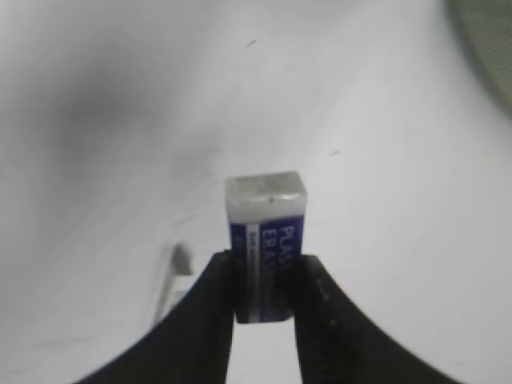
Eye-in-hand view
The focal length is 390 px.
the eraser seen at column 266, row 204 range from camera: 9.9 cm.
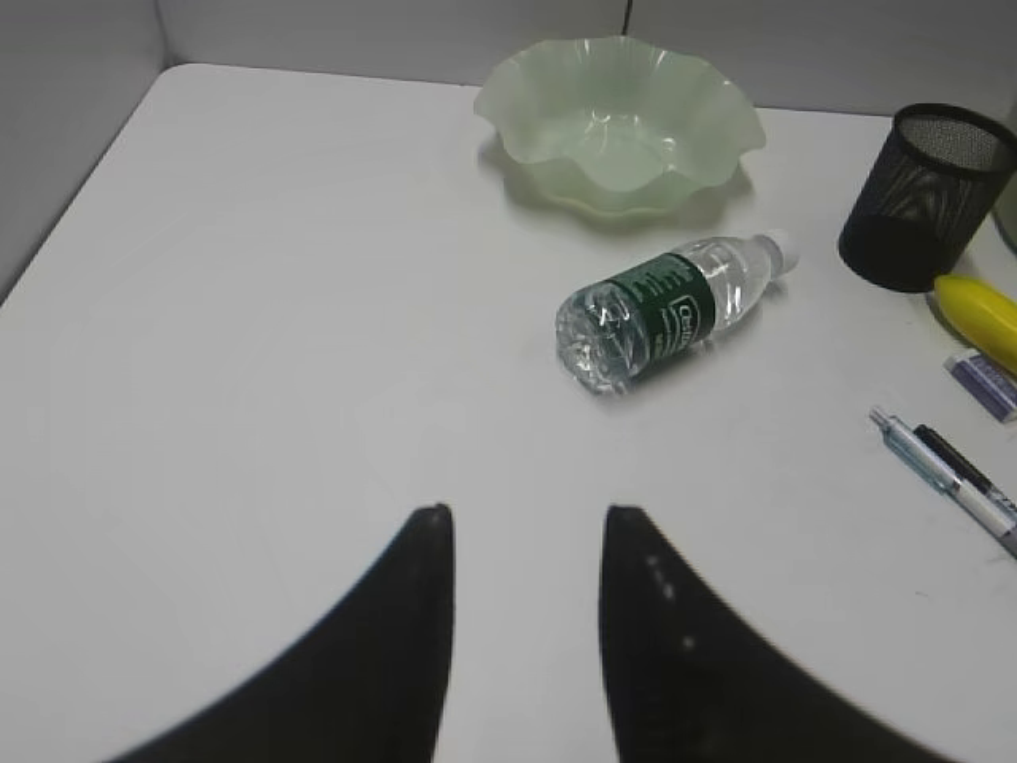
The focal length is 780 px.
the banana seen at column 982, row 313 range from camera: 50.3 cm.
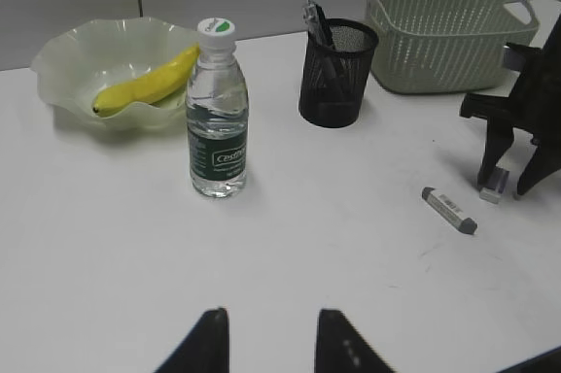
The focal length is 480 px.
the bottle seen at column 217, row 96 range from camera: 41.4 cm.
